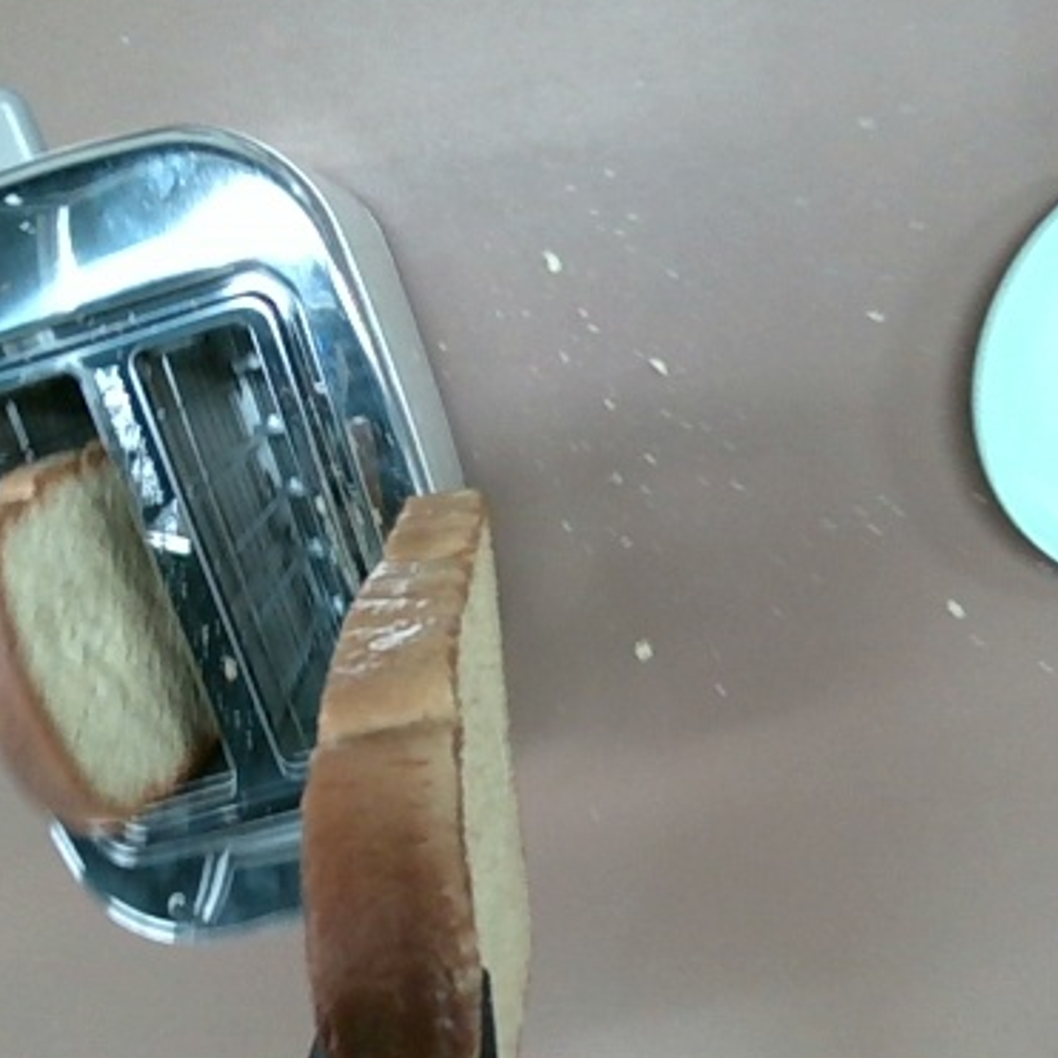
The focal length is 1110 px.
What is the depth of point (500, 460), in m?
0.505
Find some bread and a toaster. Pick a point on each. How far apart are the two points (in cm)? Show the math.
Bread: at (69, 640), depth: about 31.0 cm
Toaster: at (172, 298), depth: about 30.7 cm
Difference in the image plane: about 10.0 cm
Depth difference = 31.0 - 30.7 = 0.3 cm
Total distance = sqrt(difference in the image plane^2 + depth difference^2) = sqrt(10.0^2 + 0.3^2) = 10.0 cm
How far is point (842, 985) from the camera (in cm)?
59.4
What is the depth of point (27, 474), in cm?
31.6
